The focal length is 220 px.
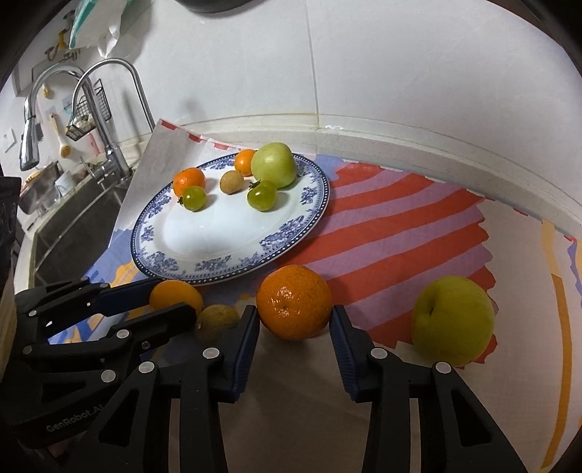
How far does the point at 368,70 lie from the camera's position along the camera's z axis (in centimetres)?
16.9

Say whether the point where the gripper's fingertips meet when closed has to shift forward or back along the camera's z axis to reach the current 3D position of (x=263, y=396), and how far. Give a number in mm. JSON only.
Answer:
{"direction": "back", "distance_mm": 25}

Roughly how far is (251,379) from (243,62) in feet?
1.120

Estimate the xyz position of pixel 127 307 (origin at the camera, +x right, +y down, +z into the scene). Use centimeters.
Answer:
(-11.3, 3.9, 11.8)

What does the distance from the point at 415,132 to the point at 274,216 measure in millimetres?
179

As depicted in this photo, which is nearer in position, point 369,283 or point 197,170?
point 369,283

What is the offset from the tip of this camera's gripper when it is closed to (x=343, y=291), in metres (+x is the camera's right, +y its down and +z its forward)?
(0.031, -0.009, 0.015)

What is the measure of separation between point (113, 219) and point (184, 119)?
0.750ft

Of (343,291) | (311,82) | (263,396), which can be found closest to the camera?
(263,396)

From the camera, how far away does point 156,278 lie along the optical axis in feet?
0.464

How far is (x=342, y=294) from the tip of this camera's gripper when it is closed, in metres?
0.034

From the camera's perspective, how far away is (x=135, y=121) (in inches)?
15.66

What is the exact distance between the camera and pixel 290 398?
102 mm

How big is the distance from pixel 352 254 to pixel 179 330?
0.129 metres

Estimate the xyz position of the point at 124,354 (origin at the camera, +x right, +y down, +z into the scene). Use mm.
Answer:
(-76, 46, 71)

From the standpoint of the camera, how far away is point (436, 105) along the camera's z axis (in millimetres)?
160

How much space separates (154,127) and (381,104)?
0.304 metres

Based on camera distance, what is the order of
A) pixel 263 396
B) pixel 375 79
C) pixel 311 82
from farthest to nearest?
pixel 311 82
pixel 375 79
pixel 263 396

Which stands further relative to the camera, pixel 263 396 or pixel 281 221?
pixel 281 221

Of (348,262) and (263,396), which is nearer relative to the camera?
(263,396)

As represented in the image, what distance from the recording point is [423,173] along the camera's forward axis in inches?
8.24

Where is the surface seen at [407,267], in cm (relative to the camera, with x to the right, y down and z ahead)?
(8.3, 1.2, 15.0)

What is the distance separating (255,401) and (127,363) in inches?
2.77

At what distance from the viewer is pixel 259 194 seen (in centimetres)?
19.5

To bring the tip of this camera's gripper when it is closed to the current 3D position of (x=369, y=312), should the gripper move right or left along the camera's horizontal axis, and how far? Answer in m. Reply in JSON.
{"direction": "right", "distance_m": 0.046}

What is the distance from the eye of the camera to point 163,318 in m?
0.102

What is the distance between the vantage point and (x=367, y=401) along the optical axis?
0.065 metres
